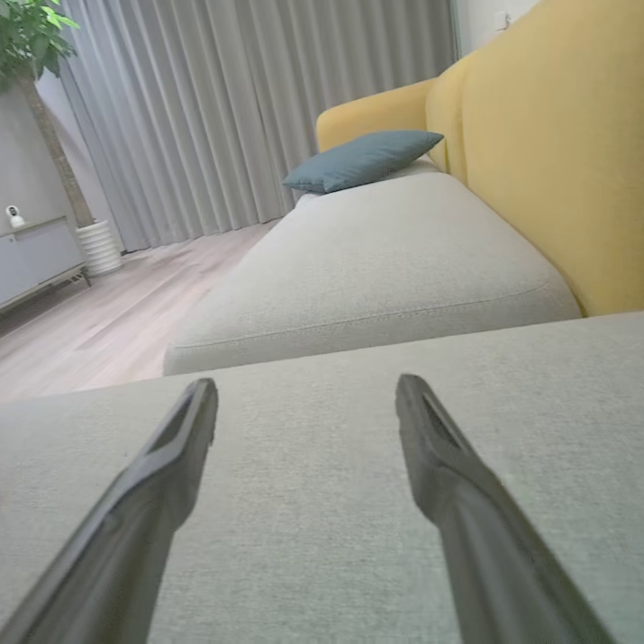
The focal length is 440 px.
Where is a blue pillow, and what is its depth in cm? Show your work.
Pixel: (377, 154)
Edges: (294, 188), (433, 132)
Span in pixels = sqrt((433 - 294)^2 + (188 - 132)^2) = 150 px
True span ≈ 54.8 cm
Depth = focal length * true span / span in pixels = 440 * 54.8 / 150 = 160.7 cm
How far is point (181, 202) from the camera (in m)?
3.79
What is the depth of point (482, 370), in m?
0.29
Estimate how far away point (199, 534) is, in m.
0.22
